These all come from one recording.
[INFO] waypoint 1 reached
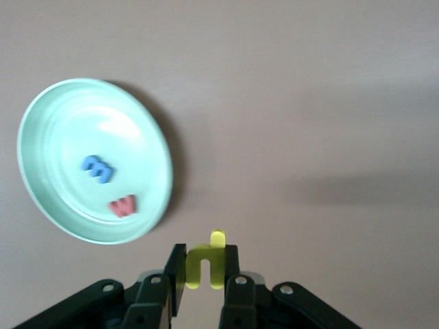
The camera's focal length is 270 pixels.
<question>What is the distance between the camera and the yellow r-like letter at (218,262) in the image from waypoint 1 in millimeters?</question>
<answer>151 mm</answer>
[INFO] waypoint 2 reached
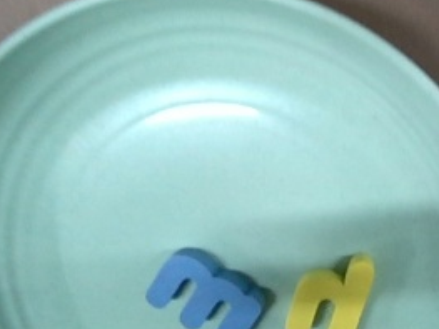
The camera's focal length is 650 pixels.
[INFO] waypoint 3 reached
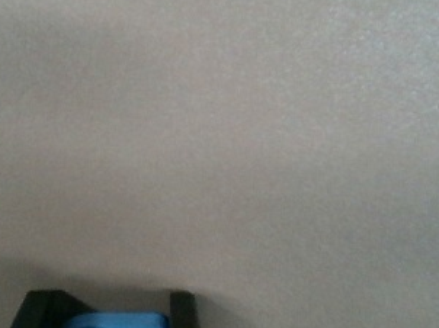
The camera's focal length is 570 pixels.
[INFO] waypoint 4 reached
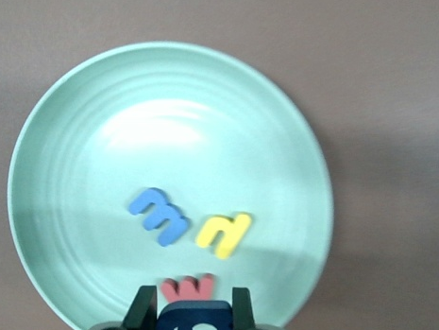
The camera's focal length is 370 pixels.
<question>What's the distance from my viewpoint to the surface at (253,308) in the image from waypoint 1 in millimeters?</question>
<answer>92 mm</answer>
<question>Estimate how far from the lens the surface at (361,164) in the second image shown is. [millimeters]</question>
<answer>206 mm</answer>
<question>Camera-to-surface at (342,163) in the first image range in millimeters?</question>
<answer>279 mm</answer>
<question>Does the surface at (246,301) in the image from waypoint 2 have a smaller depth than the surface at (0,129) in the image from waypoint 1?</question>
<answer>Yes</answer>
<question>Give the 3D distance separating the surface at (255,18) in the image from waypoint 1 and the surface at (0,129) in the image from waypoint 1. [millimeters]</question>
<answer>357 mm</answer>
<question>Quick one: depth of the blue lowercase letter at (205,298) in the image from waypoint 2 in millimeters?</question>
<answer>227 mm</answer>
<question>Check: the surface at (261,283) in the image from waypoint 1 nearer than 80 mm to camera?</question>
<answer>No</answer>
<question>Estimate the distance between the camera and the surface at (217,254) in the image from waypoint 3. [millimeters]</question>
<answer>156 mm</answer>
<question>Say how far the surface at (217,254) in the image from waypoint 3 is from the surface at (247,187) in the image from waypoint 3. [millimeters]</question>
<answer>20 mm</answer>
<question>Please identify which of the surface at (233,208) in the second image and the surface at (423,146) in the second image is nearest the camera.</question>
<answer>The surface at (423,146) in the second image</answer>
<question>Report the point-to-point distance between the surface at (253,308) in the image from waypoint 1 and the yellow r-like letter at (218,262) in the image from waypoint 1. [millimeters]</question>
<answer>60 mm</answer>
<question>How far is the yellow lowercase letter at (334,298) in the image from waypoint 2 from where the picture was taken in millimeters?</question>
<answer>215 mm</answer>
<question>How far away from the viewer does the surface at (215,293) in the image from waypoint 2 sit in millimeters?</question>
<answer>226 mm</answer>
